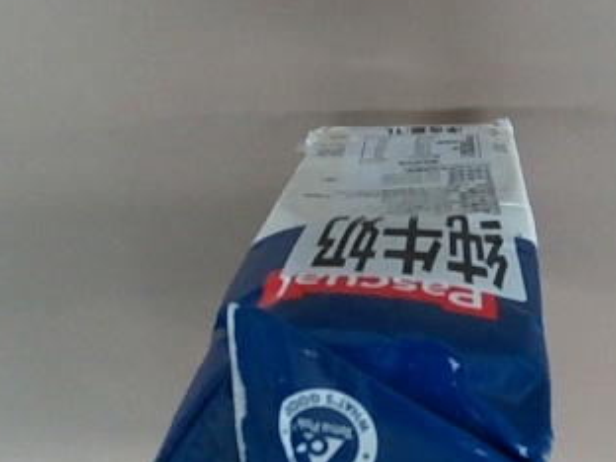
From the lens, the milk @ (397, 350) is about 12.5 centimetres away.
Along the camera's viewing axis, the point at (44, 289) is 40.5 centimetres out.
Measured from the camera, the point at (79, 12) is 33.8 centimetres away.
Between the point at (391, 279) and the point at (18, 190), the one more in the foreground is the point at (391, 279).
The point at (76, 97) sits 35.5 centimetres from the camera.
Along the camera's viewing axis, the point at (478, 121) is 31.3 centimetres out.
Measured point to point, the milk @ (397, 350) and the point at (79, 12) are 26.2 centimetres apart.
